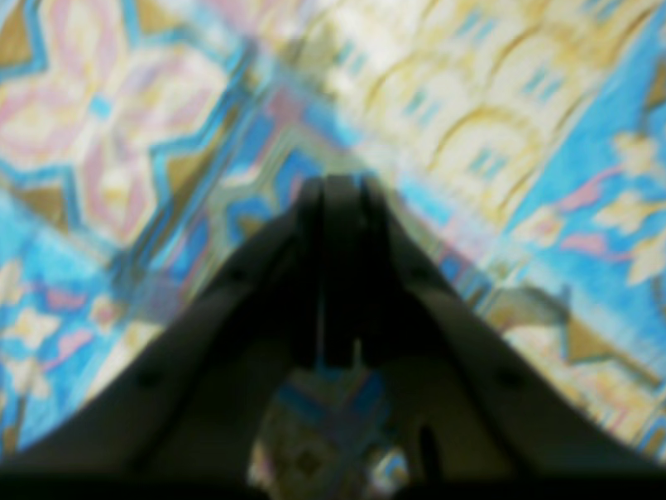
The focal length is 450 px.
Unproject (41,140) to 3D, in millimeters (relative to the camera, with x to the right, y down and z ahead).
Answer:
(-99, -37, 152)

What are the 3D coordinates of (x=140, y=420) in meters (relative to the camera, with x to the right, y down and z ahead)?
(-0.024, 0.022, 0.058)

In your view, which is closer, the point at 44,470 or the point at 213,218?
the point at 44,470

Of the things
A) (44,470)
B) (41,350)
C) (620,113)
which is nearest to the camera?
(44,470)

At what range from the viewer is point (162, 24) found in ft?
0.475

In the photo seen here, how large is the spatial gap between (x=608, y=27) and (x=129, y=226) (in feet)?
0.551

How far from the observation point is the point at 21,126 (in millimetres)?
152

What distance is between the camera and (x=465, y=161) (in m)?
0.144

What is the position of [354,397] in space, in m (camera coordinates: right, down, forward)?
(0.007, 0.051, 0.158)

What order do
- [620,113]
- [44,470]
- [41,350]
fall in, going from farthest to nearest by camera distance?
[41,350], [620,113], [44,470]

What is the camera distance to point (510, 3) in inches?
5.37

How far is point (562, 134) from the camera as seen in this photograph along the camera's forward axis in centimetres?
14.2

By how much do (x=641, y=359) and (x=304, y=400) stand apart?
4.53 inches

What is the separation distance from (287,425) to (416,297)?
10.2 cm

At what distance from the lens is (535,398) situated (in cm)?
6.2

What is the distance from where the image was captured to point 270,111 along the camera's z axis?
146mm

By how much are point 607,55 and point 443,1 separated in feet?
0.178

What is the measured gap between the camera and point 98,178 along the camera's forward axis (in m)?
0.153

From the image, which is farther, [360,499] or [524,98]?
[360,499]

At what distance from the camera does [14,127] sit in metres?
0.153

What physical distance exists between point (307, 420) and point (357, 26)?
0.133 metres

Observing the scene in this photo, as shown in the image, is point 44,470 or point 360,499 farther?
point 360,499

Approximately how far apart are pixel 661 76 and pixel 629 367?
0.095 m
